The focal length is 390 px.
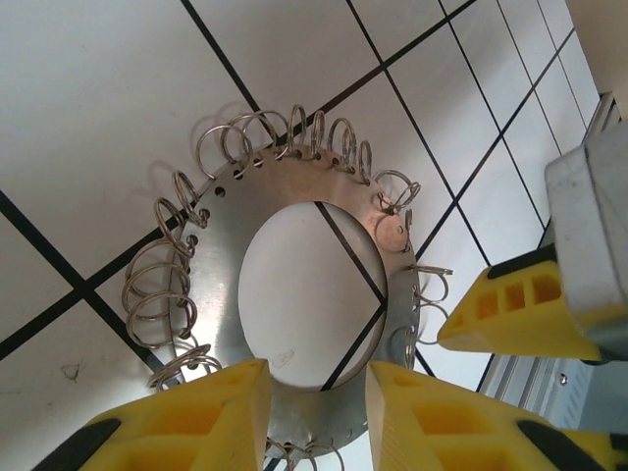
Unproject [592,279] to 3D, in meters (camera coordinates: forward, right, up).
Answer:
(0.065, 0.048, -0.007)

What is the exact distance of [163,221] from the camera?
0.467 feet

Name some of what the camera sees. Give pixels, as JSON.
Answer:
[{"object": "keyring", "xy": [226, 235]}]

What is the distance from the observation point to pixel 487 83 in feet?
1.030

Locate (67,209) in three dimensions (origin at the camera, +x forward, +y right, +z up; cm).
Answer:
(12.4, -7.9, 0.9)

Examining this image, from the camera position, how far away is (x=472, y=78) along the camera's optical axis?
299 mm

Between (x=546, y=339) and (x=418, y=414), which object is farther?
(x=546, y=339)

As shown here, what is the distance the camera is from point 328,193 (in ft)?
0.628

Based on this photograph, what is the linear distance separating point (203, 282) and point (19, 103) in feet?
0.270

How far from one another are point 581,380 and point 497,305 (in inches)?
11.36

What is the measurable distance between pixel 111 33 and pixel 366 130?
0.425 ft

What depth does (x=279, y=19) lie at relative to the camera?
188 mm

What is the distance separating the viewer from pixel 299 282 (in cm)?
17.6

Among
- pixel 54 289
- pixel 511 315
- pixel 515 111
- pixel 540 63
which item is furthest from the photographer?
pixel 540 63

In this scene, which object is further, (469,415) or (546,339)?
(546,339)

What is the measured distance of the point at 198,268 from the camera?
148mm

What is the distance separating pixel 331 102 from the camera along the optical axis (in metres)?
0.202

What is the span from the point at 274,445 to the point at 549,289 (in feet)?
0.400
